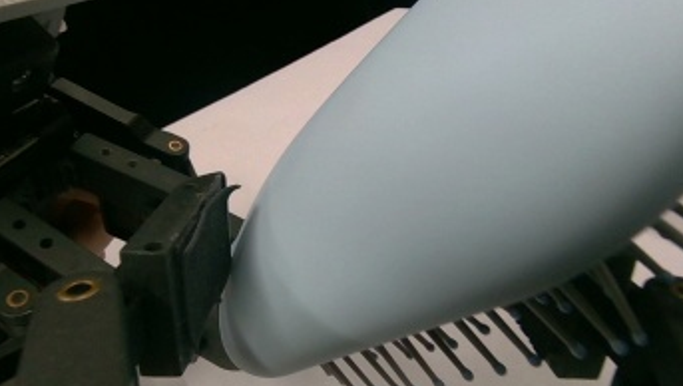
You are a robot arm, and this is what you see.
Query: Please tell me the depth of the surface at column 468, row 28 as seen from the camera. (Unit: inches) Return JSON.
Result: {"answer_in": 2.5}
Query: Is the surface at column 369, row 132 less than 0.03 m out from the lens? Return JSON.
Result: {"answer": false}
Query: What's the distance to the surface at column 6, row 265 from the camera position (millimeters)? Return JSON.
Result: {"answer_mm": 117}
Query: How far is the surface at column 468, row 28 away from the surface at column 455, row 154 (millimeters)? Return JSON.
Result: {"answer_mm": 19}
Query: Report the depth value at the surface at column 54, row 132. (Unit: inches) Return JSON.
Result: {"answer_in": 5.2}
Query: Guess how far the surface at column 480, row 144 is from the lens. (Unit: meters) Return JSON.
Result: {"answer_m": 0.060}
